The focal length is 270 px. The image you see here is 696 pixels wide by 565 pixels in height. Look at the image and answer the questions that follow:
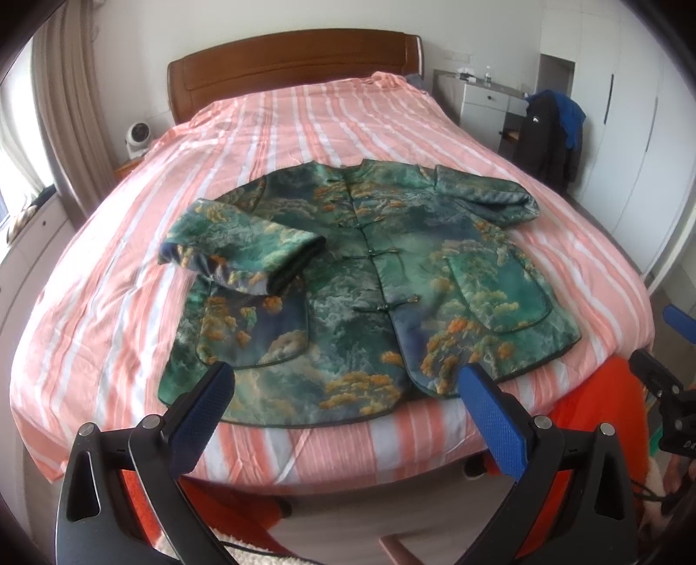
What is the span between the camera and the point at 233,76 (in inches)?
53.05

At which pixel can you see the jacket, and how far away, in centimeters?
(357, 283), 36.1 centimeters

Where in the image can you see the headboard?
(295, 70)

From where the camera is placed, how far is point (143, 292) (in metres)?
0.398

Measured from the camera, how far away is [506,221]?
467mm

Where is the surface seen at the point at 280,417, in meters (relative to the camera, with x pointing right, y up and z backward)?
(-0.066, -0.126, -0.240)

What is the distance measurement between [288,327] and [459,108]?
2146 millimetres

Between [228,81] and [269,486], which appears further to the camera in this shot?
[228,81]

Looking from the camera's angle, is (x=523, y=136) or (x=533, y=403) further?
(x=523, y=136)

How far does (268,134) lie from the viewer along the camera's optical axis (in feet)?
3.371

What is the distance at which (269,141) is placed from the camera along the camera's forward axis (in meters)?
0.961

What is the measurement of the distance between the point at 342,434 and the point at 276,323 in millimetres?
152

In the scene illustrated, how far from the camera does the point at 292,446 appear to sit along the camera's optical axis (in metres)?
0.255

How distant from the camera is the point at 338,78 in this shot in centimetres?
151.2

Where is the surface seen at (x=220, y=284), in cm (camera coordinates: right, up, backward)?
(-18.3, 0.9, -35.9)

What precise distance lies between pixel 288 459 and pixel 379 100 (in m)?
1.902

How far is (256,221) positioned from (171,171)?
0.669 meters

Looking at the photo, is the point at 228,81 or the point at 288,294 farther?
the point at 228,81

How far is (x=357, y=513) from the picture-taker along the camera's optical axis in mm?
565
